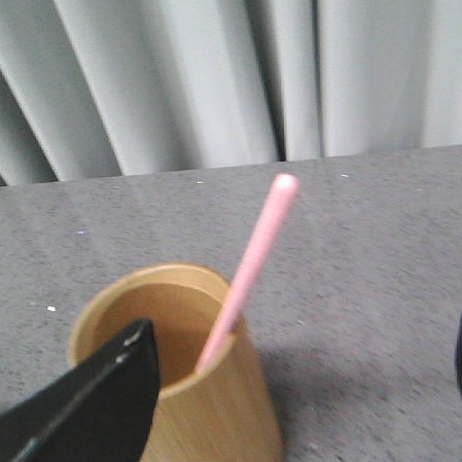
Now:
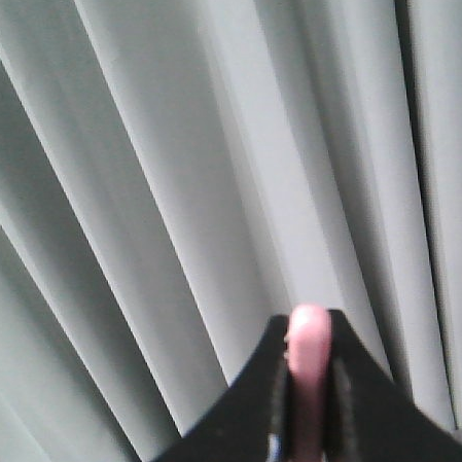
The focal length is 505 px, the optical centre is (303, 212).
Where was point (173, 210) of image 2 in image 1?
out of view
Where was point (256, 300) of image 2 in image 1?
[126, 4]
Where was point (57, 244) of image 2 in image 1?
out of view
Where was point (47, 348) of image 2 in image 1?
out of view
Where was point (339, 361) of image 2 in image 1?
on the gripper
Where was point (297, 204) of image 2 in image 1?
out of view
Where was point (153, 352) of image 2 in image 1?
[9, 54]
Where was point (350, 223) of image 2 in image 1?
out of view
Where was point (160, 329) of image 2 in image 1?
[15, 28]
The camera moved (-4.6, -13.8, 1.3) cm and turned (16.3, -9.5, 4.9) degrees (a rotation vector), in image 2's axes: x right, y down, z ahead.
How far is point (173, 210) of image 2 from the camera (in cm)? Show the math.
In image 1: out of view, so can't triangulate
Depth by eye ≈ 48.3 cm
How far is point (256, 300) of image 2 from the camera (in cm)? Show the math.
In image 1: (126, 4)
Lens distortion: small
With the camera's turn undone = (126, 4) rotated by (-16.3, 9.5, -4.9) degrees = (215, 174)
Disparity in y = 174 − 300 = -126 px
Pixels from centre = 174 − 212 = -38 px
Depth = (focal length × move down − pixels from centre × move ahead) ÷ disparity = (505 × (-13.8) − (-38) × 1.3) ÷ (-126) = (-6969 − (-49.4)) ÷ (-126) = -6919.6 ÷ (-126) = 54.9 cm
